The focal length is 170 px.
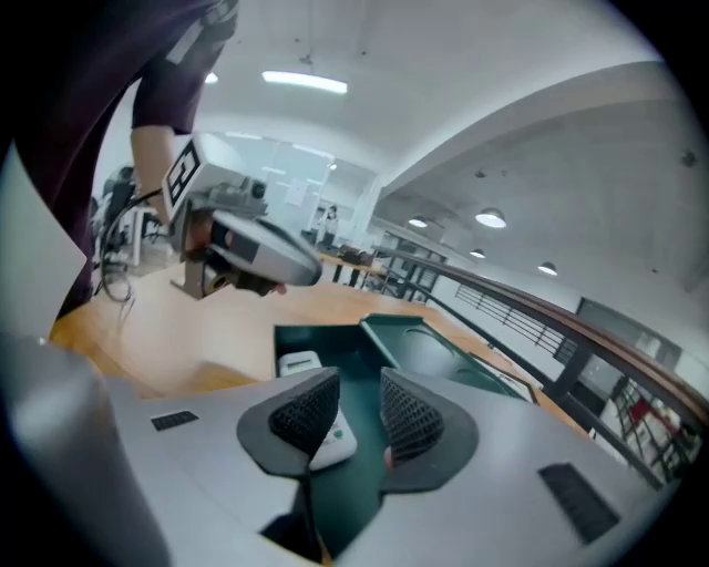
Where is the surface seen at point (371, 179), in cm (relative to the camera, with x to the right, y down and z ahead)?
(34.5, -259.1, 380.2)

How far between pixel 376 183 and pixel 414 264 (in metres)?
3.080

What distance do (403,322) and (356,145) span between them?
15.120 ft

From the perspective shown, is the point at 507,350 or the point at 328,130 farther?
the point at 328,130

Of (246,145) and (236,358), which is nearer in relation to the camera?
(236,358)

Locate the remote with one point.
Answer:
(296, 364)

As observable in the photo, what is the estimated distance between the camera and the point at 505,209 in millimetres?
3916

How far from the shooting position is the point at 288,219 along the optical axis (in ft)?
12.178

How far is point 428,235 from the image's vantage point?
6813mm

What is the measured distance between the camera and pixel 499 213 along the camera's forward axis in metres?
2.516

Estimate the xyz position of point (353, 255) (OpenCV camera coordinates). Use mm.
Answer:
(-37, -285, 1644)

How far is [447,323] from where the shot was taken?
67.3 centimetres

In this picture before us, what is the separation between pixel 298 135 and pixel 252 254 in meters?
4.828

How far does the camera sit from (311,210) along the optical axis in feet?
12.329

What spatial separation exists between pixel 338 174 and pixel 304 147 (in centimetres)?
119.5

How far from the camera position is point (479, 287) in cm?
83.2

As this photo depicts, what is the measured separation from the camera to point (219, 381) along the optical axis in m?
0.186

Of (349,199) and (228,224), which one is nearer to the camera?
(228,224)
